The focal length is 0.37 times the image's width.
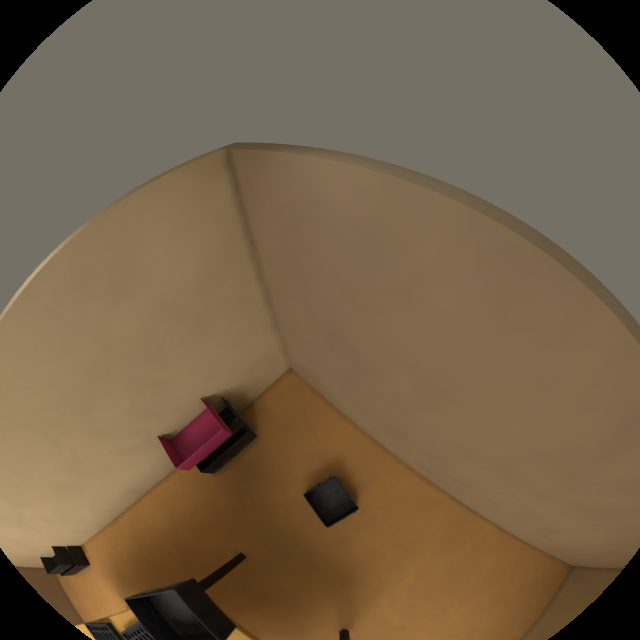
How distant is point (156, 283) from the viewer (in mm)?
732

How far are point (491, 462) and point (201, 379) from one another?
149.4cm

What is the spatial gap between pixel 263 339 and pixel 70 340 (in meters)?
1.109

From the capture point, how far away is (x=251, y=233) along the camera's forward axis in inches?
36.22

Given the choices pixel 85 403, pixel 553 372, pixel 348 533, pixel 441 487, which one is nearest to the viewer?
pixel 553 372

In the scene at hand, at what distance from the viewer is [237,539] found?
1.133 meters

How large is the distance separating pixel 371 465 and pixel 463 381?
51.04 inches

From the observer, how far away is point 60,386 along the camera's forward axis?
0.507 metres

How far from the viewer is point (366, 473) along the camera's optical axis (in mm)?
1450

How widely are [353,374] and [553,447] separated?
88.9 centimetres

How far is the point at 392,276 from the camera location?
1.736ft

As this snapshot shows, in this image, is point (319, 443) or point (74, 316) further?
point (319, 443)

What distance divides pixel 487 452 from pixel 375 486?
1.052 meters

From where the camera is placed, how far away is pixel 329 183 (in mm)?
474

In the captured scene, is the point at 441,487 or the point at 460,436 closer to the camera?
the point at 460,436

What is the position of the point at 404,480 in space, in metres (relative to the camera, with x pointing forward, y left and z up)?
(1.388, -0.622, -1.182)

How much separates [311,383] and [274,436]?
51.8cm

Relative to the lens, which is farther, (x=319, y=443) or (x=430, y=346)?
(x=319, y=443)

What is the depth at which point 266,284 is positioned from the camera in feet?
3.818

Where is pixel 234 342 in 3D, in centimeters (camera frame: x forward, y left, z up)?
(127.4, 48.3, -12.7)

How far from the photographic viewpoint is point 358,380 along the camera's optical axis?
1.085 metres

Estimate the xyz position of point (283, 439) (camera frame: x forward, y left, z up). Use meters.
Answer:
(1.633, 0.278, -0.911)

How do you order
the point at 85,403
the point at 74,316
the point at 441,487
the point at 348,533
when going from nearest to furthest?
1. the point at 74,316
2. the point at 85,403
3. the point at 348,533
4. the point at 441,487
